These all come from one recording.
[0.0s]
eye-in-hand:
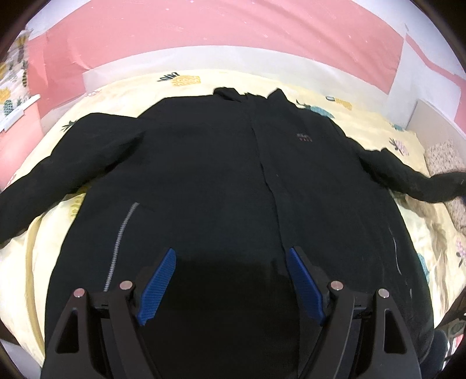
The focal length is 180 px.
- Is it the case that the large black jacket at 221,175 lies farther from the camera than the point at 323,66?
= no
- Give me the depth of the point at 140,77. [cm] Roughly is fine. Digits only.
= 60
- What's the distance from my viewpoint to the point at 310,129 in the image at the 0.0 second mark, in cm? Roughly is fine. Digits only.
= 36
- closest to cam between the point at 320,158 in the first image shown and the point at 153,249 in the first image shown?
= point at 153,249 in the first image shown
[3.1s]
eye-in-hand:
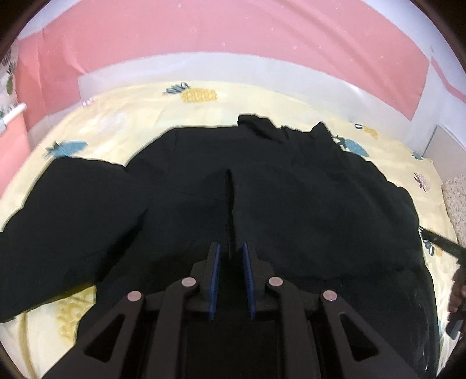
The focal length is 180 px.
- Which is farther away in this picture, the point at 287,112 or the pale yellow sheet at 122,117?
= point at 287,112
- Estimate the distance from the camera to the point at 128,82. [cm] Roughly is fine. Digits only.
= 52
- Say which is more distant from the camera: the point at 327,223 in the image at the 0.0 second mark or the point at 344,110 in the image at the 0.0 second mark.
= point at 344,110 in the image at the 0.0 second mark
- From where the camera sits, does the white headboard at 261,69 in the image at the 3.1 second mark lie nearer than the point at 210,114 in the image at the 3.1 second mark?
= no
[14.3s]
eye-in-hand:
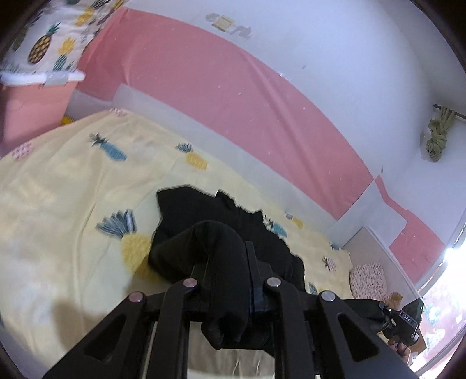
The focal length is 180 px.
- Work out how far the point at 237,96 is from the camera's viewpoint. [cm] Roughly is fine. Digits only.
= 80
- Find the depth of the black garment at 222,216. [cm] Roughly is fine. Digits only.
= 50
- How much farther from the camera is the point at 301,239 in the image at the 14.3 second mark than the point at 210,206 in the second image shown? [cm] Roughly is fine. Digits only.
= 78
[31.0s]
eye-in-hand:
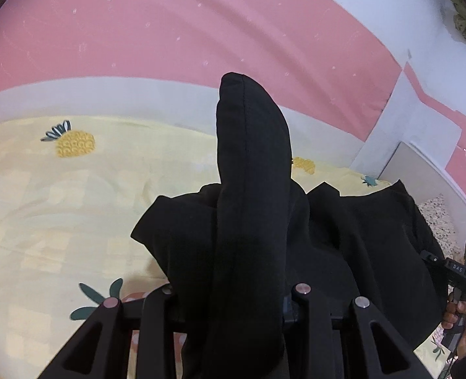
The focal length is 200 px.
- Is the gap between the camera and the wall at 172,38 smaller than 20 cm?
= no
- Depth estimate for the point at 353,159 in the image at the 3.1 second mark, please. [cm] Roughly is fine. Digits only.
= 30
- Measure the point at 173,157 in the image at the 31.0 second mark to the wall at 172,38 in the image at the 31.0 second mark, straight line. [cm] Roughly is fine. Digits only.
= 32
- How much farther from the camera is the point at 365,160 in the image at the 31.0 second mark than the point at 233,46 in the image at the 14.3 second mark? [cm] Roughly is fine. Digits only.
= 21
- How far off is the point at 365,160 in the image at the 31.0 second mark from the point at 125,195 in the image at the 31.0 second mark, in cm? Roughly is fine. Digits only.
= 105
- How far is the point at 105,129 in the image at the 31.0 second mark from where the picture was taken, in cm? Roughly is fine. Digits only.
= 44
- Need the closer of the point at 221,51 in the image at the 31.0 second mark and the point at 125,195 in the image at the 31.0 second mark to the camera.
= point at 125,195 in the image at the 31.0 second mark
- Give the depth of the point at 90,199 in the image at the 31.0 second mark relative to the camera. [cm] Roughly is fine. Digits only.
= 31
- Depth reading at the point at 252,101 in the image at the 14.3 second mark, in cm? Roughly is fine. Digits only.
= 81
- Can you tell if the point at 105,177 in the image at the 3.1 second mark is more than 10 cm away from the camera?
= yes
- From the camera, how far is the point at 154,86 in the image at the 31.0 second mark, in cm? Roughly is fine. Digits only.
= 47
